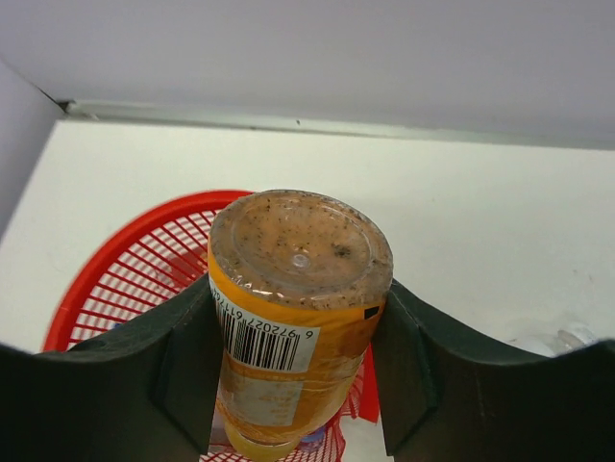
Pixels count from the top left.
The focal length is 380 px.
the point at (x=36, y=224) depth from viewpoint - 0.604 meters
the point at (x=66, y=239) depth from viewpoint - 0.582 meters
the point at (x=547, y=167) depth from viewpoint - 0.481 meters
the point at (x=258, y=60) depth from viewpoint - 0.493 meters
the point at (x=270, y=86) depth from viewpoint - 0.540 meters
